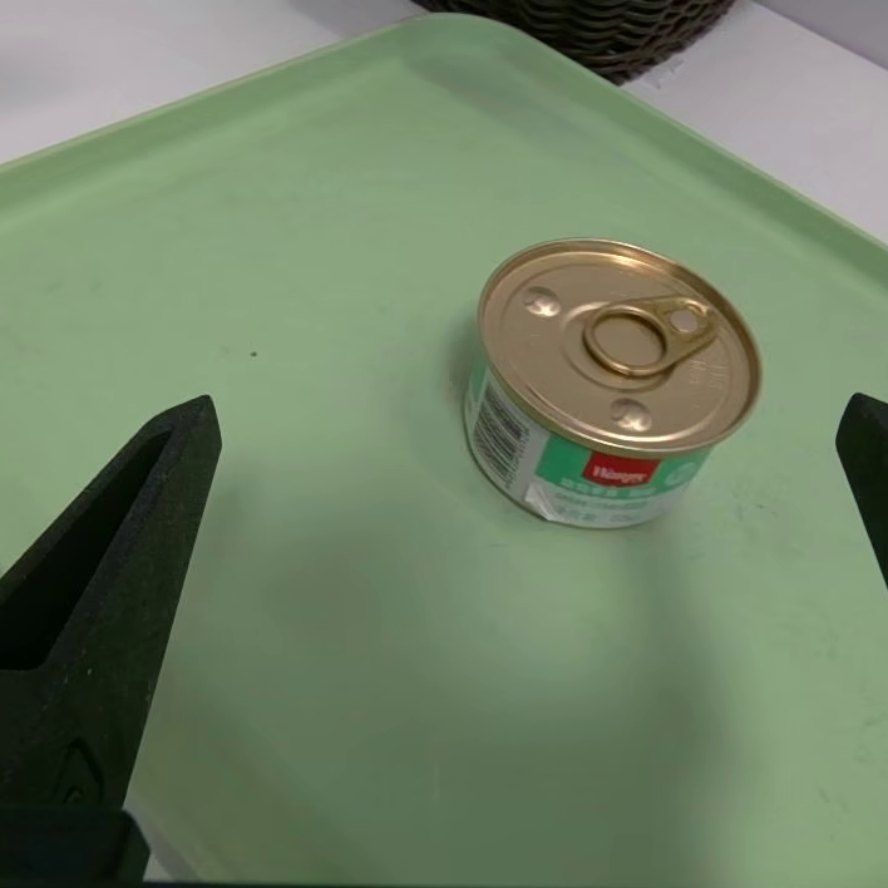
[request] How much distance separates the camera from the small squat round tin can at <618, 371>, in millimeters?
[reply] About 180 millimeters.
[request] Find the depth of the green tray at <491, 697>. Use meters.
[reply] About 0.17 meters.
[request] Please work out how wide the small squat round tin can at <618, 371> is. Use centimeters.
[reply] About 6 centimeters.
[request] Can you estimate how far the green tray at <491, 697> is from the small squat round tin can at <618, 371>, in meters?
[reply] About 0.08 meters.
